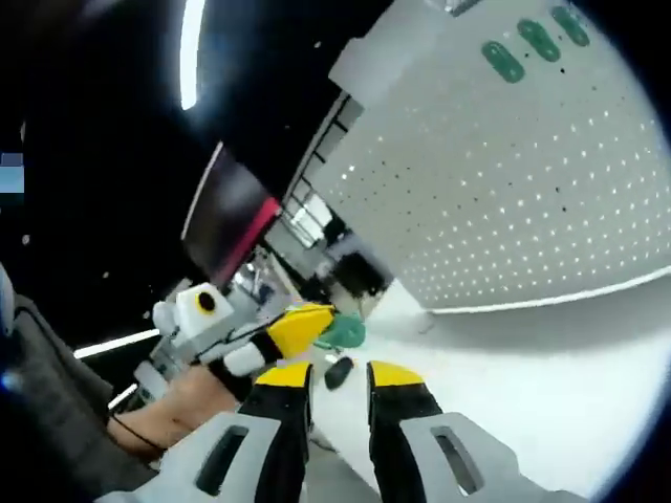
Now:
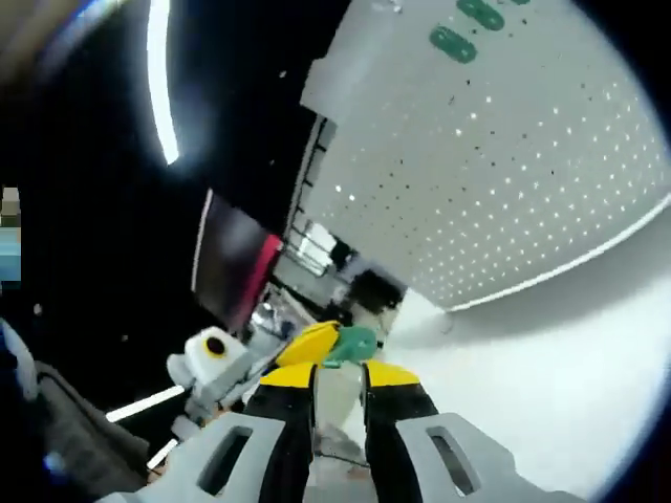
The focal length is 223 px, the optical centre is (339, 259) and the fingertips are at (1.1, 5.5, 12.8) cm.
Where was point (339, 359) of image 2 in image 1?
[327, 342]
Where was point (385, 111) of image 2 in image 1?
[418, 107]
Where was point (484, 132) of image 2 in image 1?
[510, 152]
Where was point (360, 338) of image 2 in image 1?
[350, 327]
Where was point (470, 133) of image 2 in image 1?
[496, 149]
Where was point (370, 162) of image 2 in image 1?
[389, 152]
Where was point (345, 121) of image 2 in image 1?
[374, 106]
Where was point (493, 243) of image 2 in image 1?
[489, 259]
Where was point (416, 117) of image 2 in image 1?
[448, 120]
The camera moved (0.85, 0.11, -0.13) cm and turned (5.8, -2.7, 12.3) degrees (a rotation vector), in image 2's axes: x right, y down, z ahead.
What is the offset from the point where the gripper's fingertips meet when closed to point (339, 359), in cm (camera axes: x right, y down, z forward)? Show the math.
Same point in image 1: (327, 342)
Lens distortion: too large to triangulate
Depth: about 14.7 cm
Right of the camera: about 0.0 cm
Down from the camera: about 7.2 cm
From the fingertips = (right, down, depth) - fingertips = (0.0, 7.2, 14.7) - (1.1, 5.5, 12.8) = (-1.1, 1.7, 1.9) cm
Would the fingertips close on that exact spot? no
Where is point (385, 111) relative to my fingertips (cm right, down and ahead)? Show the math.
Same point in image 1: (418, 107)
Lens distortion: too large to triangulate
Depth: about 20.0 cm
Right of the camera: about 5.0 cm
Down from the camera: about -16.1 cm
From the fingertips = (right, down, depth) - fingertips = (5.0, -16.1, 20.0) - (1.1, 5.5, 12.8) = (3.9, -21.6, 7.2) cm
Would the fingertips close on that exact spot? no
